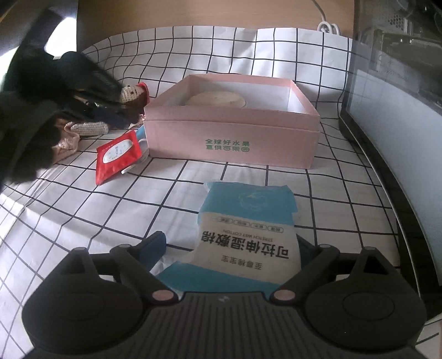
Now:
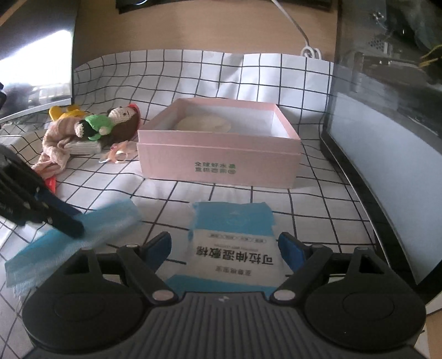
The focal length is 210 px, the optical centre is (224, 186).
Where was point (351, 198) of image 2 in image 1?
[372, 182]
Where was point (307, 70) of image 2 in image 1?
[324, 46]
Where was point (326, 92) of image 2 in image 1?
[345, 69]
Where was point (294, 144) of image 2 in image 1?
[312, 120]
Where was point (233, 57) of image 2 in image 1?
[245, 31]
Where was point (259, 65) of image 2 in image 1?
[273, 40]
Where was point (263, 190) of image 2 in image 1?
[279, 170]
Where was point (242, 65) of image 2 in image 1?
[256, 40]
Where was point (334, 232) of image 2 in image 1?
[354, 218]
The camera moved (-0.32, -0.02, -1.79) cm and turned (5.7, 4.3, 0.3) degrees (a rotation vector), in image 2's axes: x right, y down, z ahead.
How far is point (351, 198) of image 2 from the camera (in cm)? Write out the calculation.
Match in image 1: (372, 182)
Lens distortion: too large to triangulate
Depth by eye ≈ 25.4 cm
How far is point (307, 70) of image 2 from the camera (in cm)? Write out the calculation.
Match in image 1: (324, 46)
Lens distortion: too large to triangulate
Depth by eye ≈ 34.2 cm
